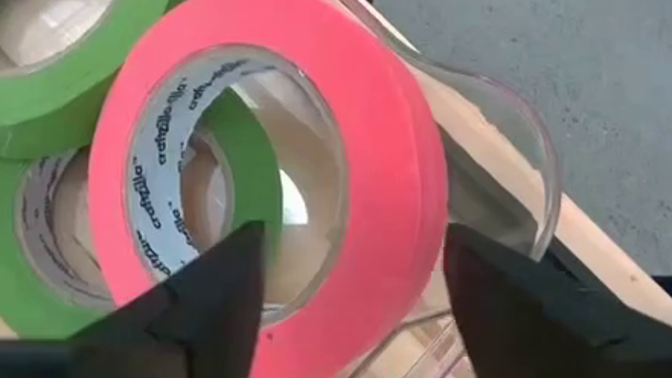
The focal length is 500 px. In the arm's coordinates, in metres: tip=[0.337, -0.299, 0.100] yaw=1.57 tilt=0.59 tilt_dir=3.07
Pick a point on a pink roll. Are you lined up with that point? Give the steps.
Pink roll: pixel (325, 171)
Going straight down, the gripper lands at: (357, 242)
Offset right in the picture ≈ -0.001 m
Offset up in the picture ≈ 0.030 m
Picture right, in the arm's axes = (cos(yaw), sin(yaw)) = (cos(1.57), sin(1.57)) = (0.001, 1.000)
Picture up, in the arm's axes = (-sin(yaw), cos(yaw)) = (-1.000, 0.001)
Move = offset right · picture right + offset up · picture up = -0.001 · (0.001, 1.000) + 0.030 · (-1.000, 0.001) = (-0.030, -0.001) m
Goal = tip + move = (0.337, -0.299) + (-0.030, -0.001) = (0.307, -0.300) m
Length of the move = √((-0.030)² + (-0.001)²) = 0.030 m
Lined up (within 0.02 m)? 0.030 ≥ 0.02, so no
